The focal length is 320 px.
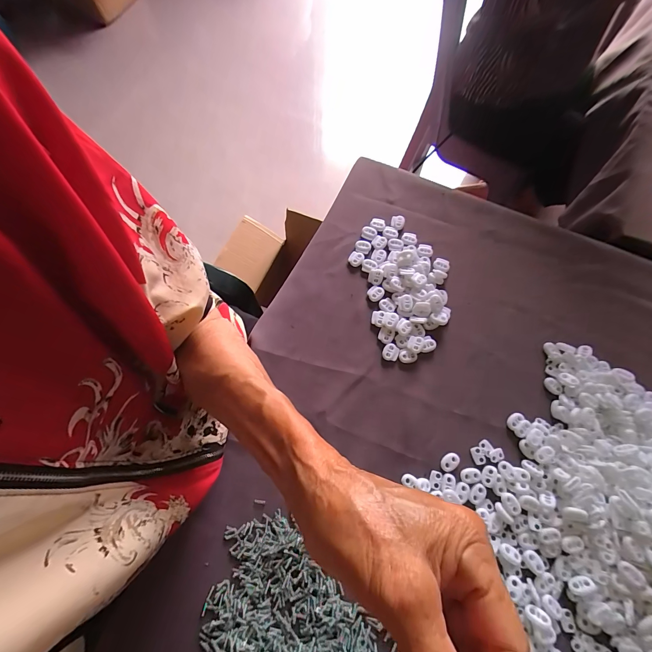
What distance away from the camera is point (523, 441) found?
14.63 inches

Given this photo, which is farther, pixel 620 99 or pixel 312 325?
pixel 620 99

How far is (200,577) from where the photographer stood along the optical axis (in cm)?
32.4

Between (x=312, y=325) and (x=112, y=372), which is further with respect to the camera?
(x=312, y=325)

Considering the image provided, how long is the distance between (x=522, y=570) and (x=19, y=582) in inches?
16.33

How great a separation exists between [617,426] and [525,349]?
124 mm

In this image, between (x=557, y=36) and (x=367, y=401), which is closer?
(x=367, y=401)

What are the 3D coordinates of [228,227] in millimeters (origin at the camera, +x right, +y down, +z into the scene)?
(-376, -383, 1259)

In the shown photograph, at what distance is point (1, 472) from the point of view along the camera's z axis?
0.582 feet

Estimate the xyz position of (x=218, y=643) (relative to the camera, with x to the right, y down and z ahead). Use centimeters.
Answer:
(-10.1, 29.9, 30.6)

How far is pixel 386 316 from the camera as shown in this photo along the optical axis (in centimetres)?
41.4

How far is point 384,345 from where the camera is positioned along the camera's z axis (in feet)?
1.344

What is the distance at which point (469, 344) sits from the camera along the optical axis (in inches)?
16.39

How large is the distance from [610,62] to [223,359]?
0.949m

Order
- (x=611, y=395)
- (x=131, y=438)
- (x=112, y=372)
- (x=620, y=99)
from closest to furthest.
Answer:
(x=112, y=372) → (x=131, y=438) → (x=611, y=395) → (x=620, y=99)

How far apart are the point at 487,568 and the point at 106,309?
236 mm

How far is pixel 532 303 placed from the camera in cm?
42.7

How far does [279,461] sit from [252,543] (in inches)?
8.23

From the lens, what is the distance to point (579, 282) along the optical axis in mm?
436

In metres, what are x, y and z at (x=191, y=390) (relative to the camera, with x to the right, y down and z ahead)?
(-0.110, 0.052, 0.265)

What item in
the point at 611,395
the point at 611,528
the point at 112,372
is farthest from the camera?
the point at 611,395

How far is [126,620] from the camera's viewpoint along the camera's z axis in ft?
0.991

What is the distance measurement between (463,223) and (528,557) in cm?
40.9
